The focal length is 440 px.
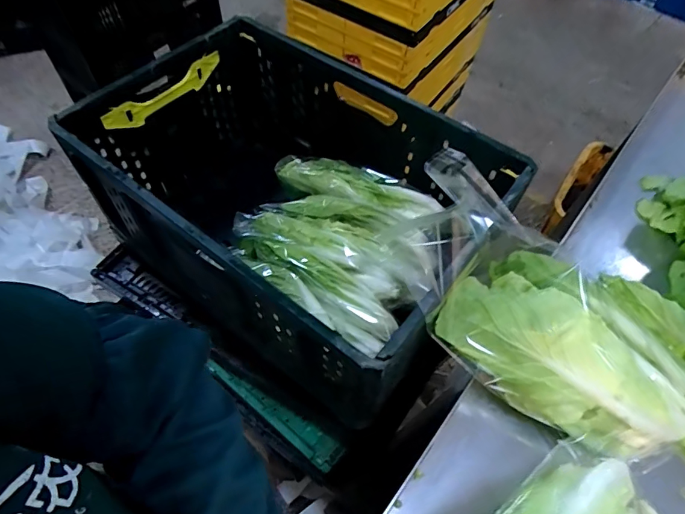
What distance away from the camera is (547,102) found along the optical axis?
7.063ft

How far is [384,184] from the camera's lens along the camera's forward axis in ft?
2.55

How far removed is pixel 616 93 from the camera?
7.379ft

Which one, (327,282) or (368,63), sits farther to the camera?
(368,63)

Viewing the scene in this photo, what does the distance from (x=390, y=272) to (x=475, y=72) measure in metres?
1.68

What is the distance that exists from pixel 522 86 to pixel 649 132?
4.789 feet

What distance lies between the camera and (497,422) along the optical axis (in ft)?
1.81

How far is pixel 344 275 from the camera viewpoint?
0.67 metres

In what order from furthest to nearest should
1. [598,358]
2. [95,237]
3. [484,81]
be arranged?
[484,81], [95,237], [598,358]

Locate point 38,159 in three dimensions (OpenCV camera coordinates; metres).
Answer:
(-1.217, -0.391, 1.763)

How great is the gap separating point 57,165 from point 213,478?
1869 mm

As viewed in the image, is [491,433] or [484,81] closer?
[491,433]

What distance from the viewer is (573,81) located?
221.7cm

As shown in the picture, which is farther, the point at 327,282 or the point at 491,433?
the point at 327,282

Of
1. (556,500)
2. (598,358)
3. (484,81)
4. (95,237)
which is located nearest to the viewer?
(556,500)

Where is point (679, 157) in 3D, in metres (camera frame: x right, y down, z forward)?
(0.626, -0.184, 0.836)

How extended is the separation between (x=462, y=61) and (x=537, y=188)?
0.63 meters

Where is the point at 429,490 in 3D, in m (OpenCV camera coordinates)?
(0.100, 0.269, 0.514)

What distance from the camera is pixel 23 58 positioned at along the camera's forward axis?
1.92 meters

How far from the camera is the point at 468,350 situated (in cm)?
50.7

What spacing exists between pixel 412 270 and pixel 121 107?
0.54m

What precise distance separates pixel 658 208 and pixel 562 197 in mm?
745

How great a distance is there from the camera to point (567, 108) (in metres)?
2.14
